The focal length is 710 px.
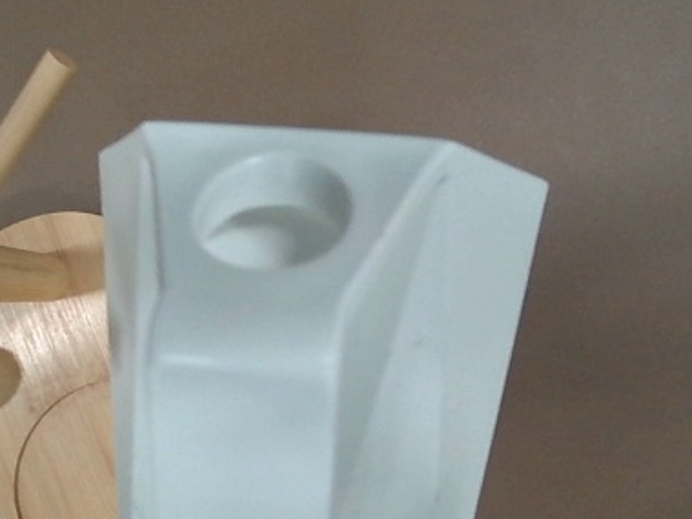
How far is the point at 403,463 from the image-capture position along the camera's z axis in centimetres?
11.0

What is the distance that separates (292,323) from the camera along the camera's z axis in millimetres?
86

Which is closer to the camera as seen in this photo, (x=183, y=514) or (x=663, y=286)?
(x=183, y=514)

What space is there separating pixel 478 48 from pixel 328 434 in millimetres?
353

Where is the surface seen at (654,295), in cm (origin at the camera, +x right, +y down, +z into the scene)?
(17.6, 2.1, 40.5)

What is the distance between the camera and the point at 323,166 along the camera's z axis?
103 mm

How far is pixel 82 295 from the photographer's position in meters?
0.37

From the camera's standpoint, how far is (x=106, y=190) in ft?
0.37

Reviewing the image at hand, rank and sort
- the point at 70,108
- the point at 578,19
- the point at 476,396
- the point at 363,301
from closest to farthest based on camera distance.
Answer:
the point at 363,301 → the point at 476,396 → the point at 70,108 → the point at 578,19

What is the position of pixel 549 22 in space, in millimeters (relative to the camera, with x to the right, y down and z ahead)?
(112, -130, 408)

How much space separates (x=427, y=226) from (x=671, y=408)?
1.179ft

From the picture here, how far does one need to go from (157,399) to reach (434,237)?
0.148ft

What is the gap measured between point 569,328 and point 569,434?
0.06 metres

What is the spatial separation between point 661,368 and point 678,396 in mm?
19

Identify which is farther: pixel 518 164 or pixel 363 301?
pixel 518 164

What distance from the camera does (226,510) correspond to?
0.299 ft

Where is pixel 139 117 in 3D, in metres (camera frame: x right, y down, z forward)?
(-0.110, -0.075, 0.385)

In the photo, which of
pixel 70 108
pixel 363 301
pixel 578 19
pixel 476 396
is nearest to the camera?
pixel 363 301

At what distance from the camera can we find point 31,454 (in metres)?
0.36

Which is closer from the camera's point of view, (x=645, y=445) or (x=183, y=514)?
(x=183, y=514)

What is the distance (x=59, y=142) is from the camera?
0.38 meters

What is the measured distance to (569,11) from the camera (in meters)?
0.41

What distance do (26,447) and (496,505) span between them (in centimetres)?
26.0
